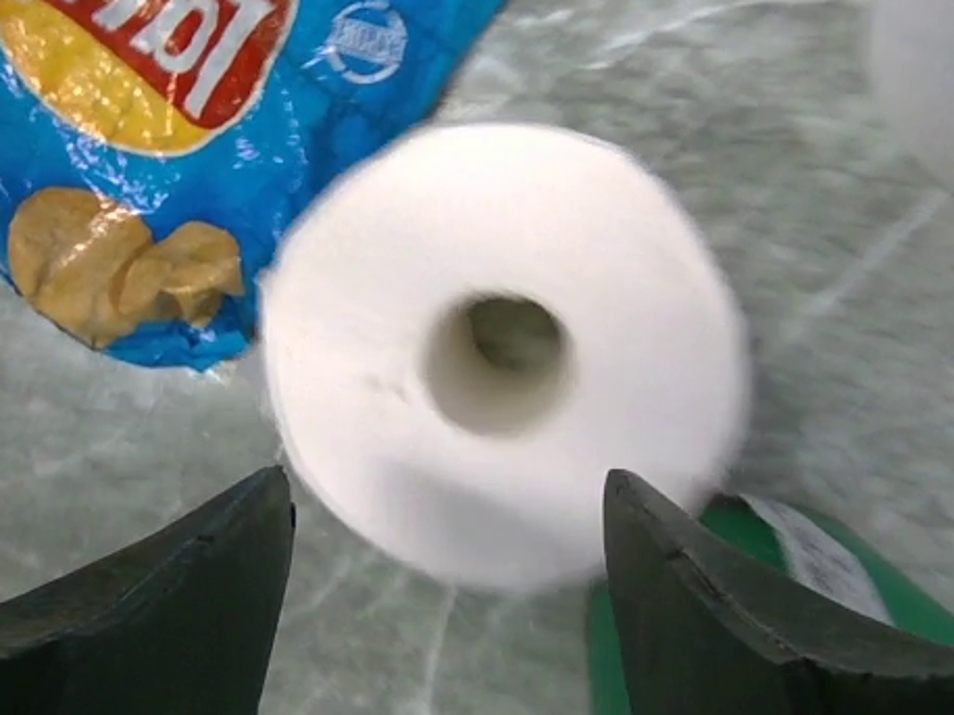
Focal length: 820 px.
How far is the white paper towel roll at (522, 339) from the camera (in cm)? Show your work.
True span ≈ 10.8 cm
Opposite edges: (307, 480), (694, 227)
Apparent span = sqrt((694 - 307)^2 + (480 - 227)^2) = 462 px
Distance = focal length * true span / apparent span = 820 * 10.8 / 462 = 19.2 cm
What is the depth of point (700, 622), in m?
0.084
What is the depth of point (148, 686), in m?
0.086
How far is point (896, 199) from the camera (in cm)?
27.0
